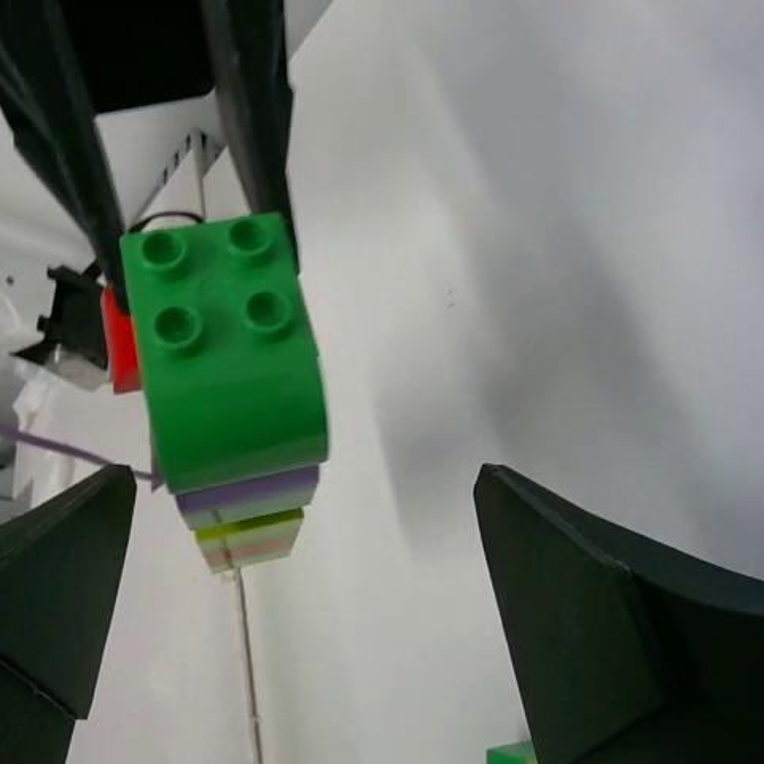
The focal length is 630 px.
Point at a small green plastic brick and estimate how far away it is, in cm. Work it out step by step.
Position in the image: (228, 350)
Edges: (206, 225), (248, 476)
Size in the image = √((248 - 206)² + (476 - 225)²) = 254 px
Physical size ≈ 5.0 cm
Distance from the camera = focal length · physical size / size in the image = 630 · 5.0 / 254 = 12.4 cm
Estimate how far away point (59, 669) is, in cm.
10.5
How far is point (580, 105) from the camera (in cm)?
34.0
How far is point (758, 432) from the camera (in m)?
0.239
